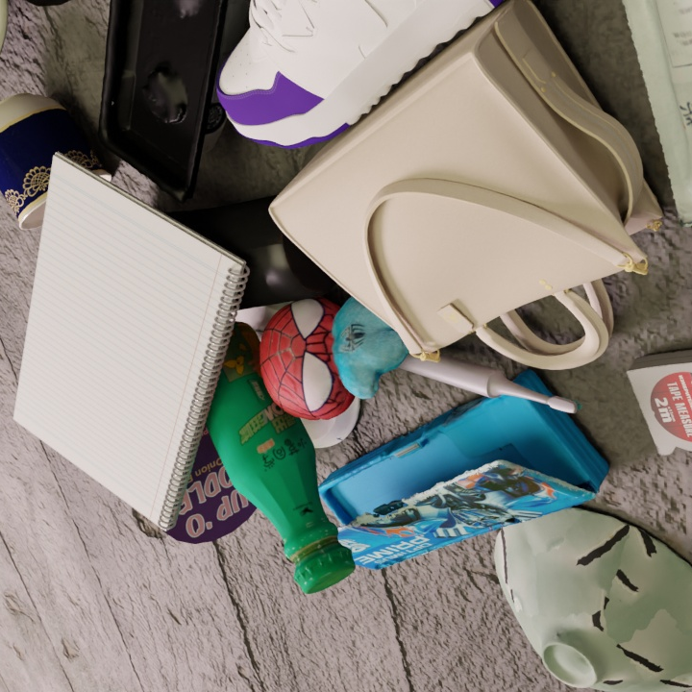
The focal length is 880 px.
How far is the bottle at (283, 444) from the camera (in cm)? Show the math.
Opposite edges: (229, 341), (350, 574)
Actual span ≈ 19.8 cm
Apparent span = √((350 - 229)² + (574 - 341)²) = 263 px
Depth = focal length × actual span / apparent span = 880 × 19.8 / 263 = 66.3 cm
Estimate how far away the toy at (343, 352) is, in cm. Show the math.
Opposite edges: (259, 353), (409, 353)
Actual span ≈ 10.6 cm
Apparent span = 409 - 259 = 150 px
Depth = focal length × actual span / apparent span = 880 × 10.6 / 150 = 62.2 cm
